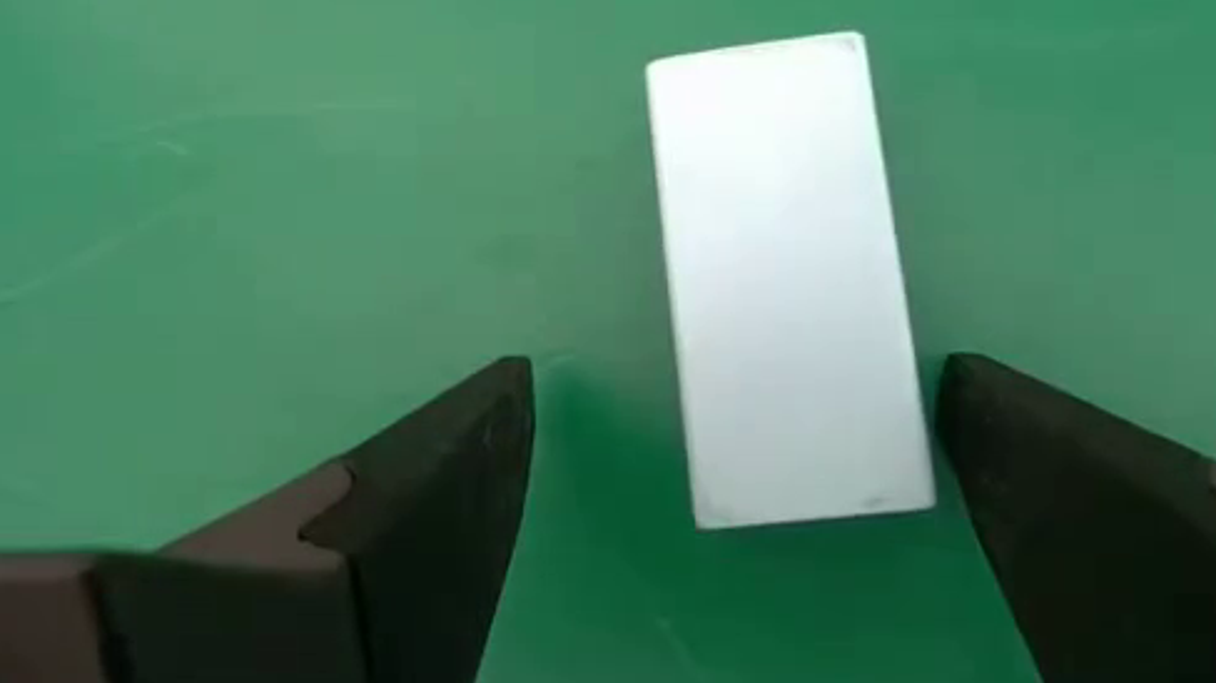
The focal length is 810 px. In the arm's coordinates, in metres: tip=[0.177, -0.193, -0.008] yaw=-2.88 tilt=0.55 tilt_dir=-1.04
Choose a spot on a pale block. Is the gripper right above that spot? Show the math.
Pale block: pixel (786, 277)
Spot straight below the gripper: (737, 385)
Error right in the picture ~ 0.006 m
Error up in the picture ~ 0.012 m
Picture right, in the arm's axes = (cos(yaw), sin(yaw)) = (cos(-2.88), sin(-2.88)) = (-0.966, -0.259)
Picture up, in the arm's axes = (-sin(yaw), cos(yaw)) = (0.259, -0.966)
Move = error right * picture right + error up * picture up = 0.006 * (-0.966, -0.259) + 0.012 * (0.259, -0.966) = (-0.003, -0.013) m
Target = tip + move = (0.177, -0.193) + (-0.003, -0.013) = (0.174, -0.206) m
Distance to move = sqrt((-0.003)**2 + (-0.013)**2) = 0.013 m
Lined up (within 0.02 m)? 0.013 < 0.02, so yes
